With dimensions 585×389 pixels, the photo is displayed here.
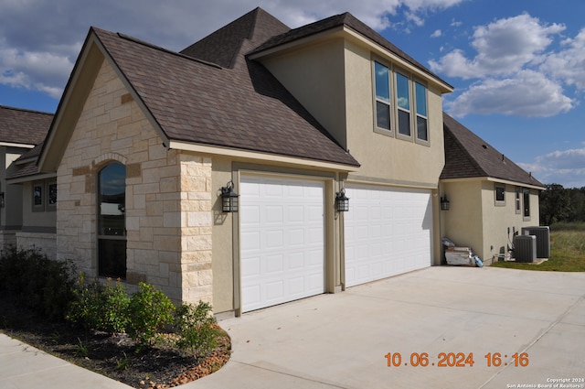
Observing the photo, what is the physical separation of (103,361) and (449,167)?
1300 cm

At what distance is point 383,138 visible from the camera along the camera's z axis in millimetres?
12305

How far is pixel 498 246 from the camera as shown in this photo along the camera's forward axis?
52.9 feet

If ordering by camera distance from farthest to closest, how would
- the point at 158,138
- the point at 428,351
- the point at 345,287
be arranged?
1. the point at 345,287
2. the point at 158,138
3. the point at 428,351

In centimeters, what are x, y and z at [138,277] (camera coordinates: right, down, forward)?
(-269, 145, 773)

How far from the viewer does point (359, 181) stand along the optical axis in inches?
443

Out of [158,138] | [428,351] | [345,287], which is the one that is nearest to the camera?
[428,351]

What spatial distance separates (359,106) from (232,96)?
11.4ft

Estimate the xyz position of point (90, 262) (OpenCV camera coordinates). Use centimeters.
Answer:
(-399, 134, 877)

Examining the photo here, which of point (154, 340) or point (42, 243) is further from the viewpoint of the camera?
point (42, 243)

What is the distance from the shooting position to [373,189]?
12.0 metres

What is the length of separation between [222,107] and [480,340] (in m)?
6.12

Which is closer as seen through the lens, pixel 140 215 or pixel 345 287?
pixel 140 215

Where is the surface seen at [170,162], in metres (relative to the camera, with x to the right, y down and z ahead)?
(-1.96, -0.51, 7.11)

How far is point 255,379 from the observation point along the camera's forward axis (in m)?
5.03

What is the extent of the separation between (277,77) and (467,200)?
25.3 feet

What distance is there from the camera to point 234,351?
19.7 ft

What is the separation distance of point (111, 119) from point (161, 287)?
3.40 meters

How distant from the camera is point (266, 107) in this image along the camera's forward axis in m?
10.3

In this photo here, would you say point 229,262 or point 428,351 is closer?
point 428,351

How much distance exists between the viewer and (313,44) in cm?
1149

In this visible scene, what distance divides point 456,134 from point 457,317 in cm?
1100

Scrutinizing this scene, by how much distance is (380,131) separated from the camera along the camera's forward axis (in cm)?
1216
